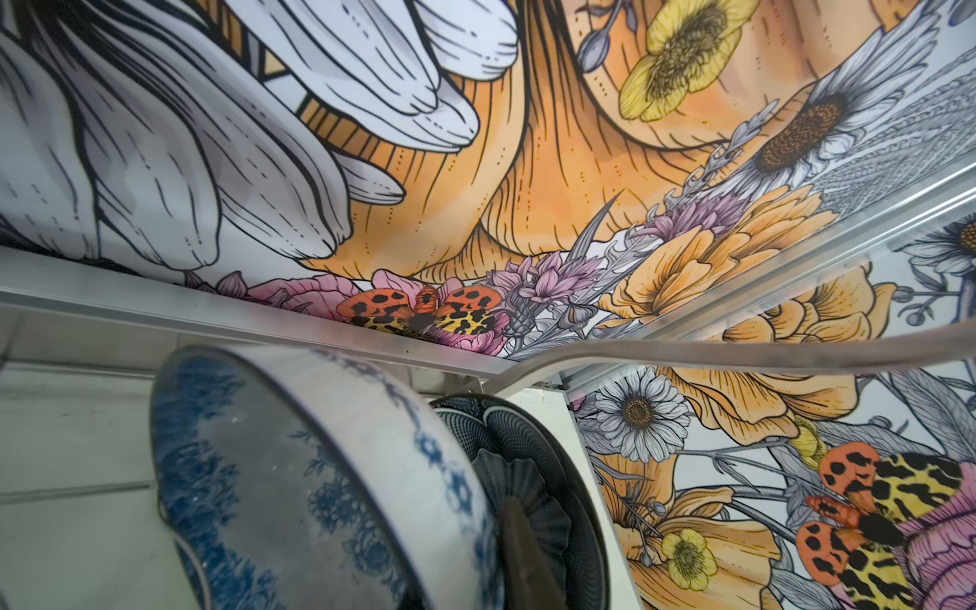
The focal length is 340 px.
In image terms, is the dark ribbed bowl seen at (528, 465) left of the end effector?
No
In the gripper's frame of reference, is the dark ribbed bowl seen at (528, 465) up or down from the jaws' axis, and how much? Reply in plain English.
Move 48 millimeters down.
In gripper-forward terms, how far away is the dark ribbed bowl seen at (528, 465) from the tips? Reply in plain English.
About 60 millimeters, forward only.
